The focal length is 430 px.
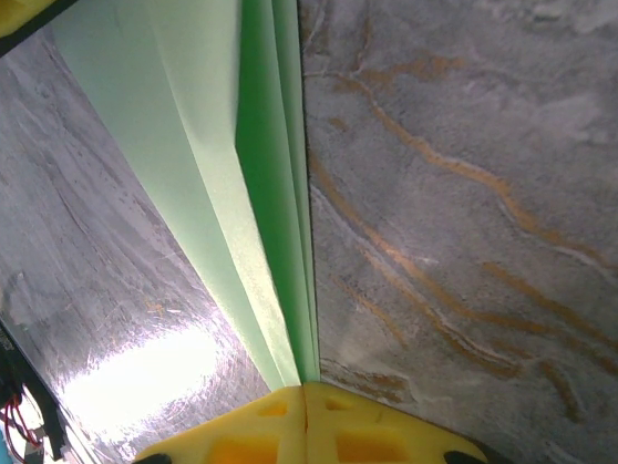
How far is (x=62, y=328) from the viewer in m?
0.230

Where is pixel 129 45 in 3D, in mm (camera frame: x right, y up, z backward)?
(-43, 44, -103)

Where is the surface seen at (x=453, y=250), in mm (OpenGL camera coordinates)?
(20, -3, -61)

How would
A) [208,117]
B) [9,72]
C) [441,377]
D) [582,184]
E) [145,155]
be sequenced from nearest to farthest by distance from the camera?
[582,184] → [441,377] → [208,117] → [145,155] → [9,72]

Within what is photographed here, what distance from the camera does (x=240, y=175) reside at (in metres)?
0.087

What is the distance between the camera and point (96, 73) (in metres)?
0.118

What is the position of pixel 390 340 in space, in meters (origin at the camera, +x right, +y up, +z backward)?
(0.014, -0.018, -0.073)

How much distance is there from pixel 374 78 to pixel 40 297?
0.832 ft

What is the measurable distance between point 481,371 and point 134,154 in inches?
3.89

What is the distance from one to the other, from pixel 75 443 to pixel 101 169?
10.41 inches

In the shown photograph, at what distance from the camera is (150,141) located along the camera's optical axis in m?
0.109

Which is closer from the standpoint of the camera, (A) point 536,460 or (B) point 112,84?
(A) point 536,460

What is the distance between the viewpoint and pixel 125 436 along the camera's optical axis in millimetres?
206

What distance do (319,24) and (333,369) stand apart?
6.2cm

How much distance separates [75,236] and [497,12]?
0.168 meters

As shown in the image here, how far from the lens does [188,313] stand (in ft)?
0.398

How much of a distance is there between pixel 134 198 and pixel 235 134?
0.055 m

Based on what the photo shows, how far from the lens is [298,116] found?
0.072 meters

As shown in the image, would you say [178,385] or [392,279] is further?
[178,385]

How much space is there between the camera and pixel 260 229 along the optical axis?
8.7 centimetres

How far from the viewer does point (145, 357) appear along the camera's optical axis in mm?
155

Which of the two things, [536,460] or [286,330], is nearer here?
[536,460]

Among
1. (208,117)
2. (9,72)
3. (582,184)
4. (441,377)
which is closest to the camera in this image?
(582,184)
